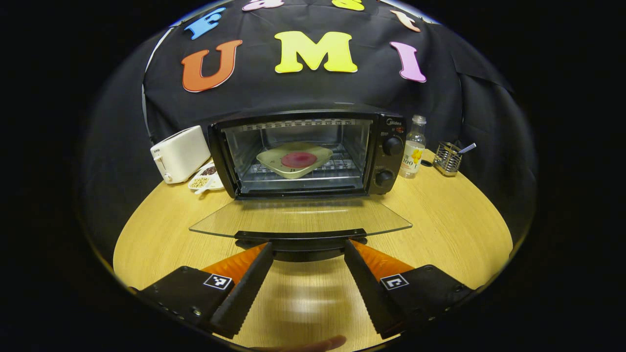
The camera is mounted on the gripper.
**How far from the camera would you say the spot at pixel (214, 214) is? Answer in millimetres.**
Roughly 278 millimetres.

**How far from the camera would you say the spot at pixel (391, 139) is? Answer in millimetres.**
Roughly 215 millimetres.

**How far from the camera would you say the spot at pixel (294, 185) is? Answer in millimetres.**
Roughly 300 millimetres.

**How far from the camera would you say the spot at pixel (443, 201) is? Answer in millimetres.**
Roughly 273 millimetres.

